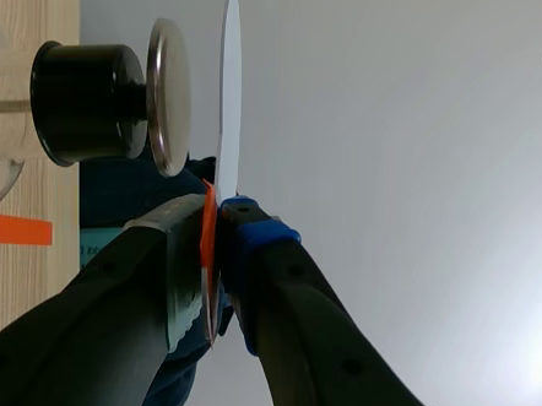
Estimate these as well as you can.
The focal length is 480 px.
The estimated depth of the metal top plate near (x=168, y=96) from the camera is 141 mm.
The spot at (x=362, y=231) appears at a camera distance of 1177 mm.
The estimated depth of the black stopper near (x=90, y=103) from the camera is 135 mm.
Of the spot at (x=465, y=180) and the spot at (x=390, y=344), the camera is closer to the spot at (x=465, y=180).
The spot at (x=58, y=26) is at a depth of 427 mm.
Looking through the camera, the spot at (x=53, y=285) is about 400 mm away.
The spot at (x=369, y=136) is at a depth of 1024 mm.
